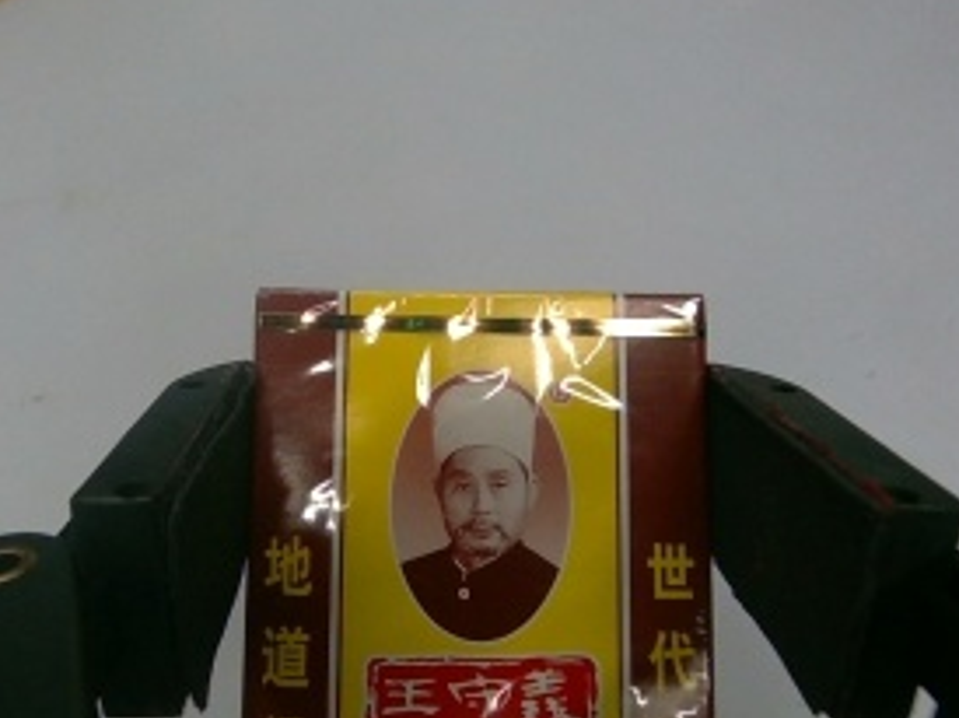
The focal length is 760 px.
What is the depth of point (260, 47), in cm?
25.2
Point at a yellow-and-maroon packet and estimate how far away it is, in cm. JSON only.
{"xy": [481, 558], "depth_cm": 9.3}
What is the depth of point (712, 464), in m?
0.094
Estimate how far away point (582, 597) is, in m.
0.093
